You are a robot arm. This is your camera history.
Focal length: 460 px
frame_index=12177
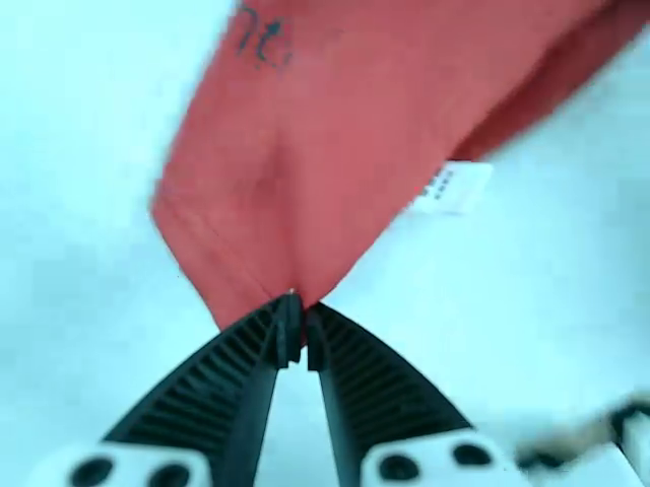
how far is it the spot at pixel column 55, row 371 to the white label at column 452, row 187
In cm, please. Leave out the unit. 23.7
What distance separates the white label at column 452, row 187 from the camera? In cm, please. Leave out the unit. 19.8
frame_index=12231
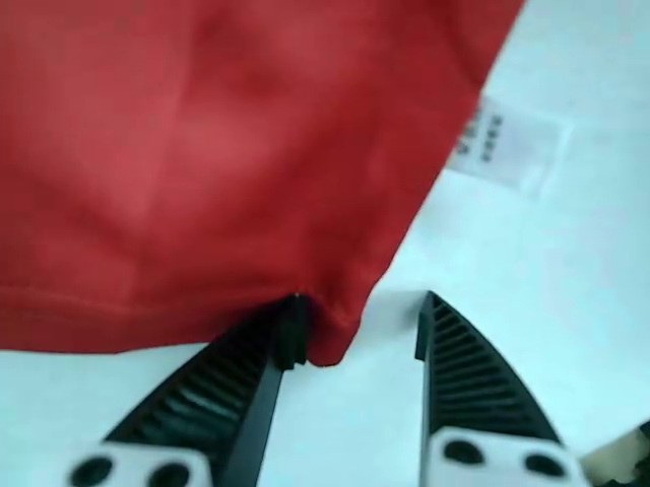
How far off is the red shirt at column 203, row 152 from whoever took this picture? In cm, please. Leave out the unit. 10.9
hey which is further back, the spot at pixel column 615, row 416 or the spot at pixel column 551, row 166 spot at pixel column 615, row 416
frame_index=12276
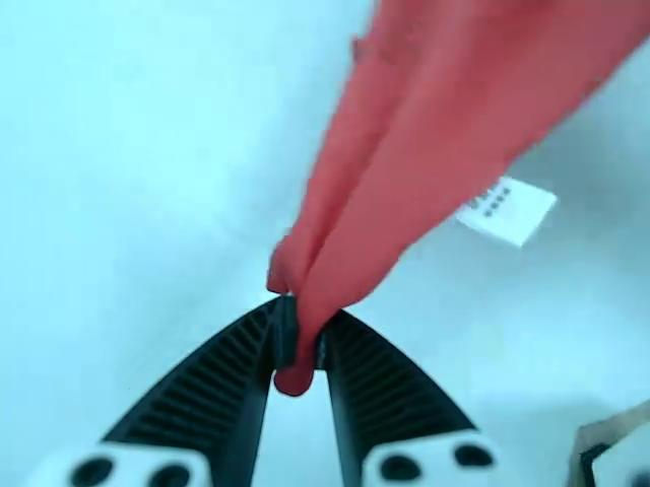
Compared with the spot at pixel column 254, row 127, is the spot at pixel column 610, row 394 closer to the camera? Yes
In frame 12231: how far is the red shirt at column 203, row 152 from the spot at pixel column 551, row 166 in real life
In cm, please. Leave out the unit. 8.6
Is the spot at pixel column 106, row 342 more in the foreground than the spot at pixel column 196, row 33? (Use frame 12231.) No
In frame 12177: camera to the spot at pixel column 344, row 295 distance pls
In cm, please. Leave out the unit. 22.6
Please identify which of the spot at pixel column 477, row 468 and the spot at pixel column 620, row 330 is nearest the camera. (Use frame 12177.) spot at pixel column 477, row 468
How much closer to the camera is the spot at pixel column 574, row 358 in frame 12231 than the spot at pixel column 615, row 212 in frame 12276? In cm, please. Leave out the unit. 8.8
